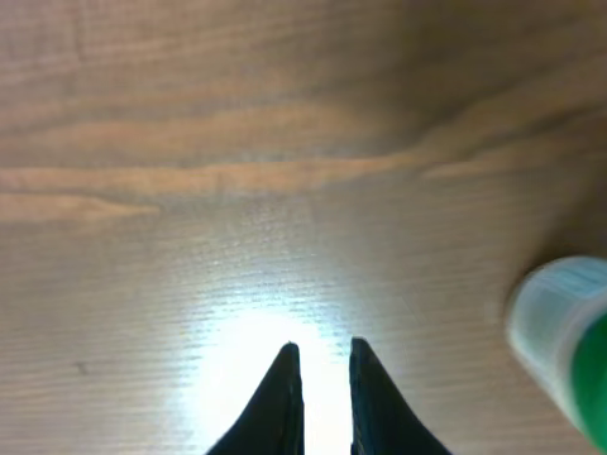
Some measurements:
(1) does the surface at [123, 357] sit closer to the lens than the surface at [586, 420] does
Write 1 for yes and 0 for no.
Solution: 0
(2) From this vantage point, how far off is the surface at [441, 47], in centimeters?
Solution: It's roughly 19.5 cm from the lens.
(3) Depth estimate for the surface at [311, 429], please. Use centimeters.
Solution: I'd estimate 22.5 cm.
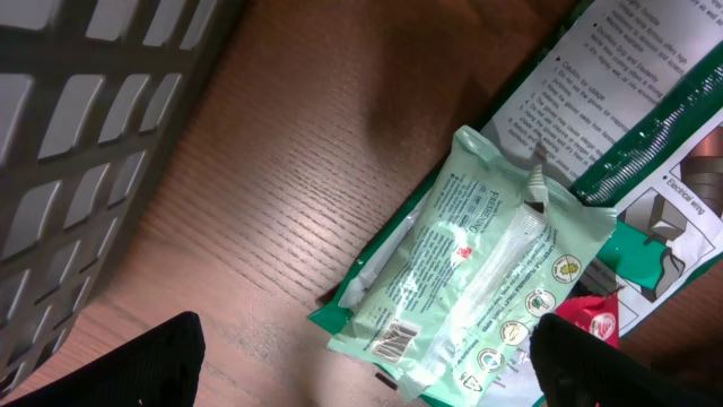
(4) does the surface at [322, 86] sit closer to the lens than the surface at [576, 65] does
Write 1 for yes and 0 for no.
Solution: 0
(5) From this vantage point, how far off is the surface at [488, 178], in centimeters?
Solution: It's roughly 16.0 cm from the lens.
(6) Depth estimate for the surface at [513, 378], please. Use centimeters.
Solution: I'd estimate 20.2 cm.
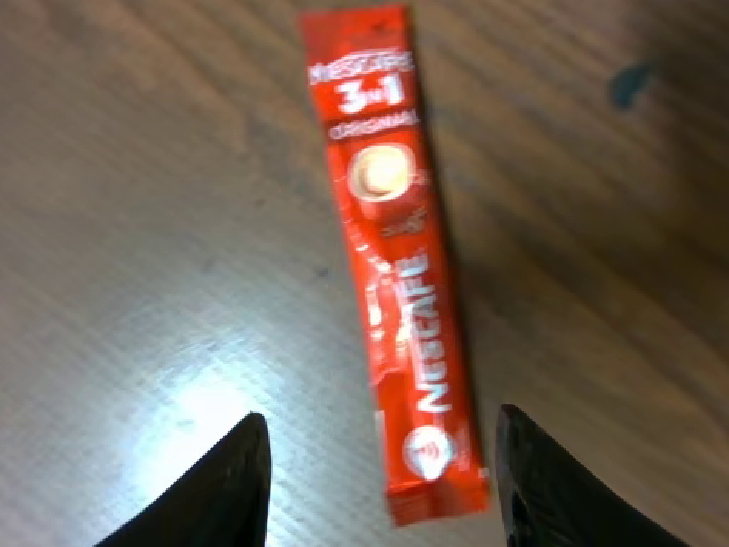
(7) From this vantage point, how far off is the surface at [127, 476], in centimeters?
Solution: It's roughly 17.0 cm from the lens.
(8) Depth estimate for the surface at [509, 458], please. Use centimeters.
Solution: I'd estimate 8.3 cm.
